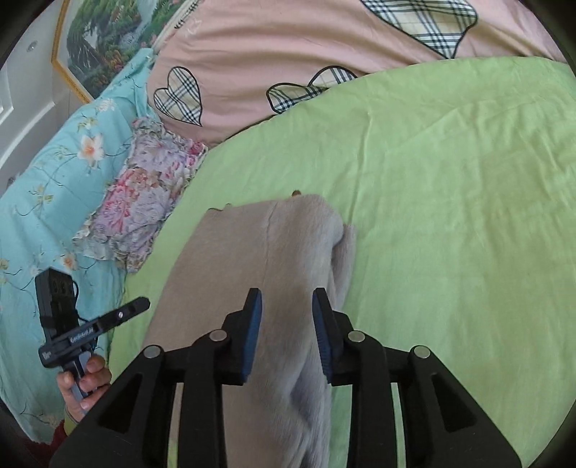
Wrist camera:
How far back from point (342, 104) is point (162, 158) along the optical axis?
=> 229 mm
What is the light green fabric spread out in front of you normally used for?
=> Covering a bed
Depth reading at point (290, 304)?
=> 145 mm
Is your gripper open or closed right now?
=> It is open
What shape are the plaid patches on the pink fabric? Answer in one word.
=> Hearts
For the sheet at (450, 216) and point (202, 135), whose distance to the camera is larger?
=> point (202, 135)
